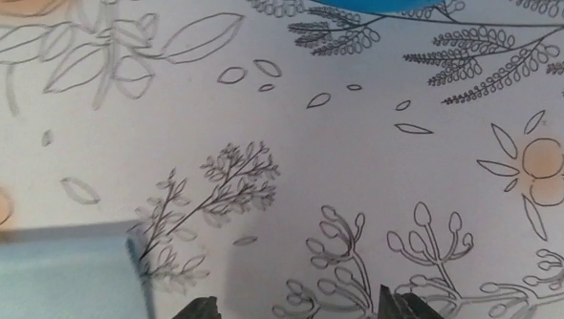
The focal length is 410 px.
Report the depth value at the spot at pixel (x=251, y=2). Answer in cm. -> 9.7 cm
What's the straight distance from the spot at pixel (x=467, y=104) over to the spot at pixel (x=332, y=260), in cm? -> 5.0 cm
Depth of the spot at pixel (x=511, y=43) from the viewer, in cm? -> 9.5 cm
Find the distance between the spot at pixel (x=171, y=88) and the spot at pixel (x=387, y=190). Answer in cm. -> 5.8 cm
